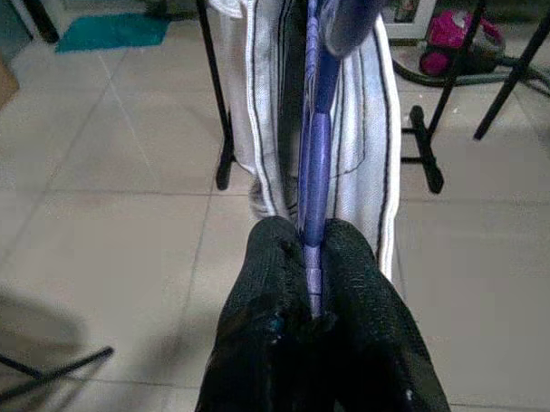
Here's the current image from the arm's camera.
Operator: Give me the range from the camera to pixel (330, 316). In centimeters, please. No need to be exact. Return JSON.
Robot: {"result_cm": 7}
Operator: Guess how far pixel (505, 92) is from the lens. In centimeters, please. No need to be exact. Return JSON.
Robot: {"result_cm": 100}
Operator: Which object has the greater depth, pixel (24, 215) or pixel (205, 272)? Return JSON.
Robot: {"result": "pixel (24, 215)"}
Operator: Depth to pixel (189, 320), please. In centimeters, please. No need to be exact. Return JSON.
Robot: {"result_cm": 88}
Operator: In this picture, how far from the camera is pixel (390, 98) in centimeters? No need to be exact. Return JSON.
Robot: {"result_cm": 12}
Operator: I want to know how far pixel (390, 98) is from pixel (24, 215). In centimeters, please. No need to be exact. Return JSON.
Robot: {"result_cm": 124}
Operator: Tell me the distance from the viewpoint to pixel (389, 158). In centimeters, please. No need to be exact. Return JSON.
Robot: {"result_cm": 12}
